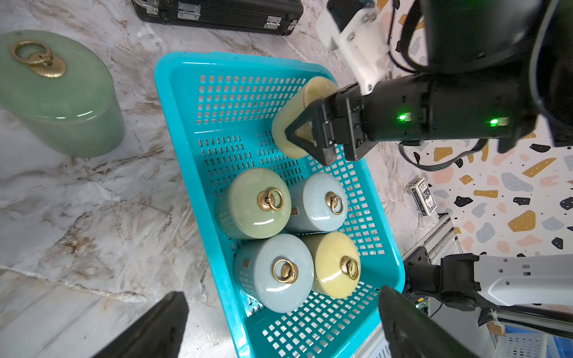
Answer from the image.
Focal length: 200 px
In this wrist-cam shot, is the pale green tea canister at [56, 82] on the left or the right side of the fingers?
left
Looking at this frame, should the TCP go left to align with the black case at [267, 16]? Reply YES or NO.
YES
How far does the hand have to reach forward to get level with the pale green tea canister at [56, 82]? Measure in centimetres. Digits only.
11.9
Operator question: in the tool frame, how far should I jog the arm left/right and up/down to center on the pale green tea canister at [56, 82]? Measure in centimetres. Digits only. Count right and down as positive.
-18.4, -8.5
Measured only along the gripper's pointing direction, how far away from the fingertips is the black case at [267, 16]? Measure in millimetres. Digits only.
407
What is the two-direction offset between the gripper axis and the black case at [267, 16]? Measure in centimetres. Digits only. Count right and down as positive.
-3.0, -18.3
